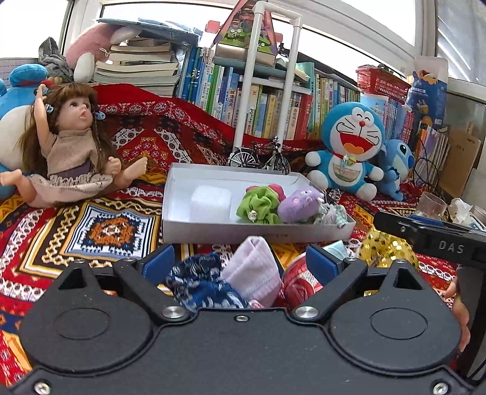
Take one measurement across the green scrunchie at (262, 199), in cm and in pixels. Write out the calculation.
Physical size ≈ 5.7 cm
Opposite edges: (239, 205), (278, 205)
Size in the image = 278 - 239 = 39 px
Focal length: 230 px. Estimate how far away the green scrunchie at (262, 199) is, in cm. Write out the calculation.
Distance from the camera = focal length · physical size / size in the image = 230 · 5.7 / 39 = 33.6 cm
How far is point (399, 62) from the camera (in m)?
0.698
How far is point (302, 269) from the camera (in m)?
0.196
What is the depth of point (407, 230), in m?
0.149
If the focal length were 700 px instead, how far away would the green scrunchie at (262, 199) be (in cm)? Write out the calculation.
Distance from the camera = focal length · physical size / size in the image = 700 · 5.7 / 39 = 102.3 cm
